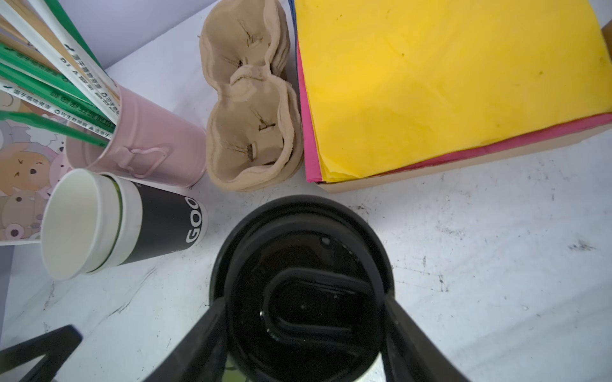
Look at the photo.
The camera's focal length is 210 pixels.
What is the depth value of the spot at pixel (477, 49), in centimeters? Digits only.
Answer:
16.1
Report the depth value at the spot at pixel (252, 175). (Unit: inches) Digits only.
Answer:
7.8
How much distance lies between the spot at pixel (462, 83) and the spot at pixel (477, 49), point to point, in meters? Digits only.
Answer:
0.027
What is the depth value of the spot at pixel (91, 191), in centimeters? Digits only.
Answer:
18.2
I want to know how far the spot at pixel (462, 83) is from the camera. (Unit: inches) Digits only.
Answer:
6.3
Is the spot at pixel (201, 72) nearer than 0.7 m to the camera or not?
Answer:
Yes
